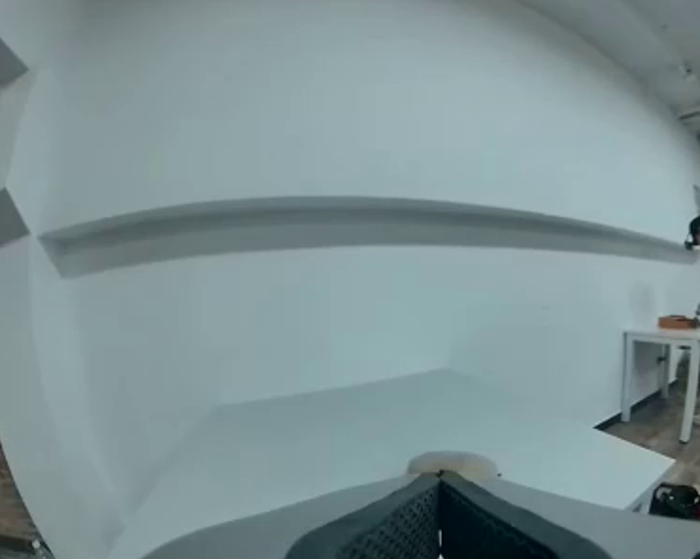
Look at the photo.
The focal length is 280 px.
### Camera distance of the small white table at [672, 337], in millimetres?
Maybe 1116 mm.

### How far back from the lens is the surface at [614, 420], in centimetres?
143.9 cm or so.

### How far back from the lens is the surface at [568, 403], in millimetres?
It's 1375 mm away.

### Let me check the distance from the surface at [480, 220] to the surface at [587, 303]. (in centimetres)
Roughly 99.4 cm in a straight line.

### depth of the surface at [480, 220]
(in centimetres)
I'd estimate 136.6 cm.

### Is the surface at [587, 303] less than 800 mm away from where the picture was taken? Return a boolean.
False

